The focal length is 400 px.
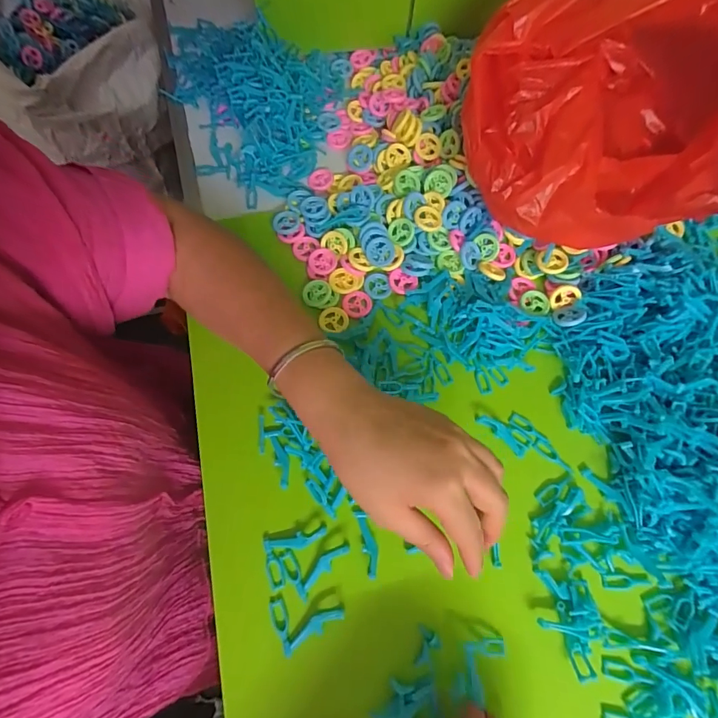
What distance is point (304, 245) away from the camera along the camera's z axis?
0.432 metres

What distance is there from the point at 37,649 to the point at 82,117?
0.722 meters

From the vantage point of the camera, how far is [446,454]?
0.236 meters

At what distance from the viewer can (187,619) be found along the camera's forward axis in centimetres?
34.1

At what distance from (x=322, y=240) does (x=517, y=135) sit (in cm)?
20.4

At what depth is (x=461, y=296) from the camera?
41.3 centimetres

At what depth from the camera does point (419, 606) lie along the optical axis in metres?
0.318

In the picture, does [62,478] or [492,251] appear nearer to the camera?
[62,478]

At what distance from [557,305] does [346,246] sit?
22.5 centimetres

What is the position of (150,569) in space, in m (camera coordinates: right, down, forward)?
(-0.145, 0.147, 0.281)

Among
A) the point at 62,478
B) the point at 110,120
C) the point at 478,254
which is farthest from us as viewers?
the point at 110,120

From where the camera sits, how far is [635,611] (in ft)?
1.059

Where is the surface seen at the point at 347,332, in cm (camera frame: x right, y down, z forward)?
(-1.1, -2.6, 38.7)

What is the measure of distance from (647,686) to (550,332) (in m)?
0.290

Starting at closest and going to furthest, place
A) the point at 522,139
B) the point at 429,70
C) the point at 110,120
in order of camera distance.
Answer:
1. the point at 522,139
2. the point at 429,70
3. the point at 110,120

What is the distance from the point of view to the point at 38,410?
0.737ft

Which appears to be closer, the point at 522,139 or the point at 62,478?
the point at 62,478

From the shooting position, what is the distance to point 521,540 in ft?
1.111

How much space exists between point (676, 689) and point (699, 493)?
14.4 cm

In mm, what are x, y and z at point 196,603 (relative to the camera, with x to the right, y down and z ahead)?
(-141, 213, 352)

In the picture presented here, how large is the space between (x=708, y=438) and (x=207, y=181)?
0.555 meters

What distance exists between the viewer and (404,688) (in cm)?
29.2

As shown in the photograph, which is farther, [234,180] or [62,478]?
[234,180]
